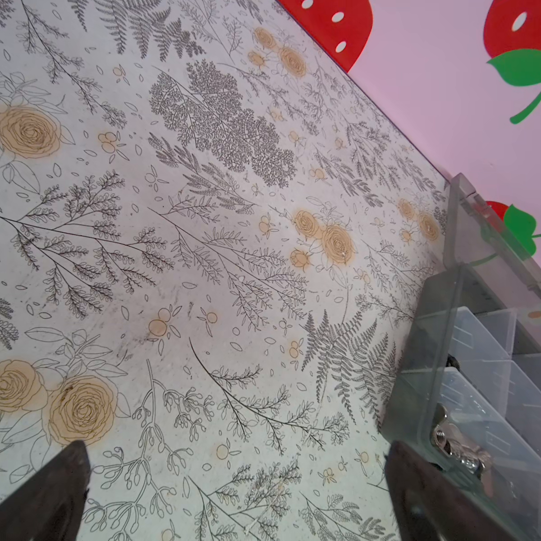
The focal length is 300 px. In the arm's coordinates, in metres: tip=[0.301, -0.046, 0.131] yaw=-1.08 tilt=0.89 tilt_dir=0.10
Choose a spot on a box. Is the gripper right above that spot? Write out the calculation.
Box: pixel (497, 374)
Spot straight below the gripper: (154, 427)
Error right in the picture: about 0.316 m
Error up in the picture: about 0.035 m
Picture right, in the arm's axes = (cos(yaw), sin(yaw)) = (cos(-1.08), sin(-1.08)) = (0.471, -0.882)
Picture up, in the arm's axes = (-sin(yaw), cos(yaw)) = (0.882, 0.471)
Move = error right * picture right + error up * picture up = 0.316 * (0.471, -0.882) + 0.035 * (0.882, 0.471) = (0.180, -0.262) m
Goal = tip + move = (0.301, -0.046) + (0.180, -0.262) = (0.481, -0.308) m
Distance to move = sqrt(0.180^2 + (-0.262)^2) = 0.318 m
Lined up (within 0.02 m)? 0.318 >= 0.02, so no
